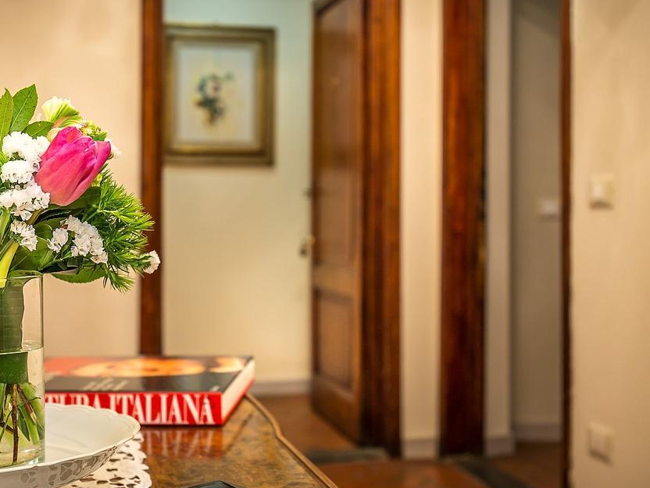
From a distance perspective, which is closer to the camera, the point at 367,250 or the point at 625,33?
the point at 625,33

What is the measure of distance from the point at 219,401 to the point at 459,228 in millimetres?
2709

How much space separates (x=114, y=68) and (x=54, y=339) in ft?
3.70

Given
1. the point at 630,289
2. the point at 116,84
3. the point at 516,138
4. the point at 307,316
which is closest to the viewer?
the point at 630,289

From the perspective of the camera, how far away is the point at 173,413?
1.19m

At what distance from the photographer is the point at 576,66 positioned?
109 inches

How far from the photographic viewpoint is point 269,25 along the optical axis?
5097 millimetres

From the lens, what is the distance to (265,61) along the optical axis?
5083 millimetres

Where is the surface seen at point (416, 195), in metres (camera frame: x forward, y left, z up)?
(3.77, -0.41, 0.22)

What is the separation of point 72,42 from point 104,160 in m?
2.80

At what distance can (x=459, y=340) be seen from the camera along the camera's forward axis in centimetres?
377

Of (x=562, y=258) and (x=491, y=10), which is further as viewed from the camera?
(x=491, y=10)

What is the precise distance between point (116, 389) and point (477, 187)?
283cm

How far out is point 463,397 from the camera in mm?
3785

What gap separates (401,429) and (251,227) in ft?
5.98

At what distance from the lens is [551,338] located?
4.11 metres

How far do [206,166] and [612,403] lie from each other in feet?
10.1

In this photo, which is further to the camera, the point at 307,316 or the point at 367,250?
the point at 307,316

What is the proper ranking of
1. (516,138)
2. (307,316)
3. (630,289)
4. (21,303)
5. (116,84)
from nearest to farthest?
(21,303)
(630,289)
(116,84)
(516,138)
(307,316)

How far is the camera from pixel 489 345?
12.7 ft

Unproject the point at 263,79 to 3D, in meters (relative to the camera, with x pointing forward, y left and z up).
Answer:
(5.07, 0.37, 1.00)

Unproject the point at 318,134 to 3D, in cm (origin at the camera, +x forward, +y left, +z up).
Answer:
(459, 4, 60)

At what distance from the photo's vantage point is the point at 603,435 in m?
2.63
